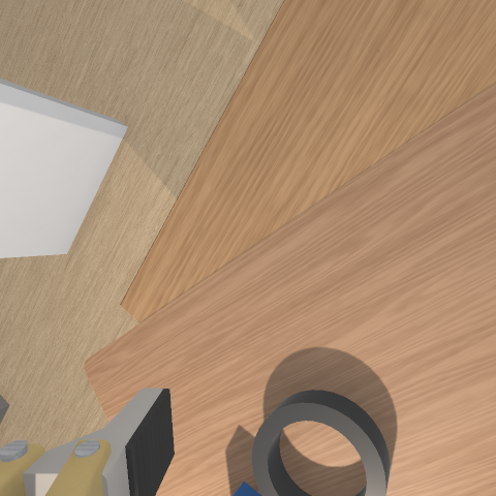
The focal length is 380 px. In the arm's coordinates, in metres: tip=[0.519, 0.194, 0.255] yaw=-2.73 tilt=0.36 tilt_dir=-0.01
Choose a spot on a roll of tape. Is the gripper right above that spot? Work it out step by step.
Roll of tape: at (328, 413)
Spot straight below the gripper: (397, 304)
Error right in the image ≈ -0.046 m
Error up in the image ≈ -0.078 m
Image right, in the arm's axes = (cos(yaw), sin(yaw)) = (cos(-2.73), sin(-2.73)) = (-0.916, -0.400)
Image up, in the arm's axes = (-sin(yaw), cos(yaw)) = (0.400, -0.916)
Move = error right · image right + error up · image up = -0.046 · (-0.916, -0.400) + (-0.078) · (0.400, -0.916) = (0.011, 0.090) m
Target = tip + move = (0.519, 0.194) + (0.011, 0.090) = (0.530, 0.284) m
Distance to move = √(0.011² + 0.090²) = 0.091 m
Lined up (within 0.02 m)? 0.091 ≥ 0.02, so no
